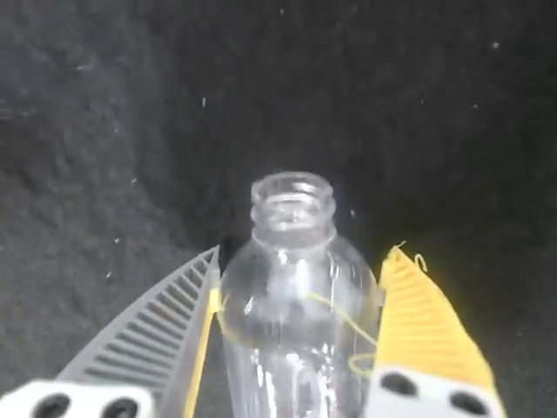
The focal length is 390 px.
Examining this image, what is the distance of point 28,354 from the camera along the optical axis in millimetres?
150

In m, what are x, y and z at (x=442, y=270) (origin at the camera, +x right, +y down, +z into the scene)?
(0.058, 0.022, 0.132)

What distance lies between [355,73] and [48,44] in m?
0.081

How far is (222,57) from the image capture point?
104 millimetres

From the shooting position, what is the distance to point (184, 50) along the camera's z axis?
0.104 m

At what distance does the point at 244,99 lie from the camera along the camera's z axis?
109mm

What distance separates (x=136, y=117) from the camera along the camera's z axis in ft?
0.365

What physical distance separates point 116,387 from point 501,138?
115 millimetres

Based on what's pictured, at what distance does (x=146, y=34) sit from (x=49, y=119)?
3.8 centimetres

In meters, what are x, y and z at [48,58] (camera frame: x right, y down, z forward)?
(-0.058, -0.038, 0.105)

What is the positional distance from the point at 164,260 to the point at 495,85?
0.367 ft

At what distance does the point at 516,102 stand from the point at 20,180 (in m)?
0.145

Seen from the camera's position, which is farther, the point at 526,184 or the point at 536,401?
the point at 536,401

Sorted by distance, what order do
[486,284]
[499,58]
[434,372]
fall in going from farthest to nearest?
[486,284] > [499,58] > [434,372]

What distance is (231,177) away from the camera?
11.8 centimetres

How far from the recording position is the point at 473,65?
10.5cm

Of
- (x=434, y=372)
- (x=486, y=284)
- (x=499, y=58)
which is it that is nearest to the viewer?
(x=434, y=372)

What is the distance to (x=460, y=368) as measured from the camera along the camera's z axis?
0.080m

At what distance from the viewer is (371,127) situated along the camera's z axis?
0.371 feet

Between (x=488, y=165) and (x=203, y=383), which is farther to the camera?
(x=203, y=383)

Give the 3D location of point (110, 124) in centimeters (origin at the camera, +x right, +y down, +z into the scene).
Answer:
(-4.5, -2.2, 11.2)

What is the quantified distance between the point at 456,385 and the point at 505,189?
2.73 inches
